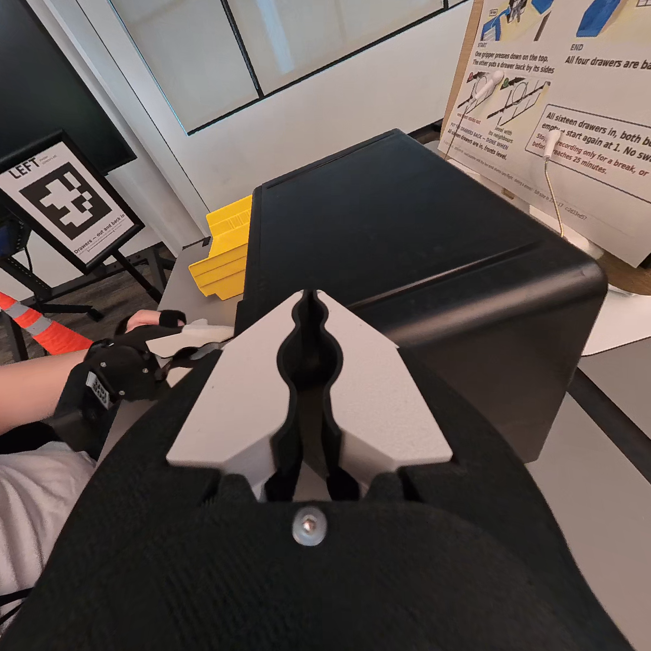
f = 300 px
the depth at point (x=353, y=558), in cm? Depth: 4.8 cm.
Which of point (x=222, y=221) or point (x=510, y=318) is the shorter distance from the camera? Point (x=510, y=318), by the look of it.
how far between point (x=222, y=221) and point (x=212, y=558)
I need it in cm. My estimate is 71.7 cm.
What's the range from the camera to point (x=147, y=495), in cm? 5.8 cm, roughly.
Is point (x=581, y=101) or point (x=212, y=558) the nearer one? point (x=212, y=558)
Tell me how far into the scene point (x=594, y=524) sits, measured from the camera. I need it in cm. Roughly 22.9 cm.
